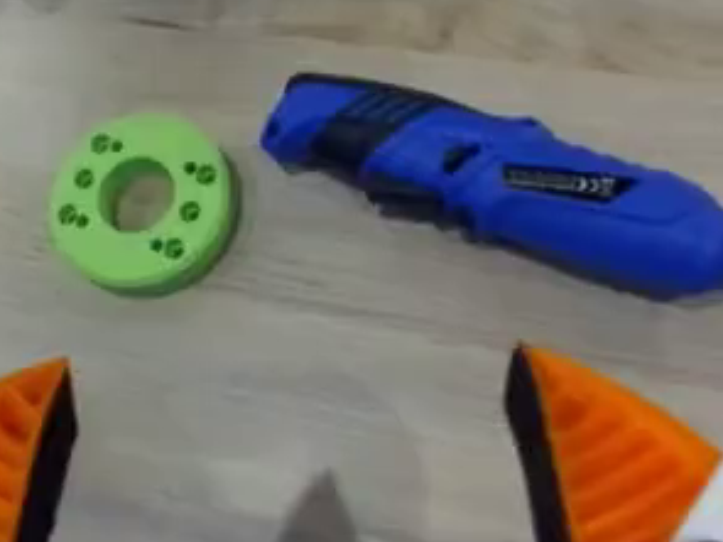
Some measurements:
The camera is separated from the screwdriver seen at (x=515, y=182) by 36.9 cm.
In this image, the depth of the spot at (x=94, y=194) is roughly 41.5 cm.
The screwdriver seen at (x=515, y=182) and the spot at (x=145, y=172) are 17.6 cm apart.
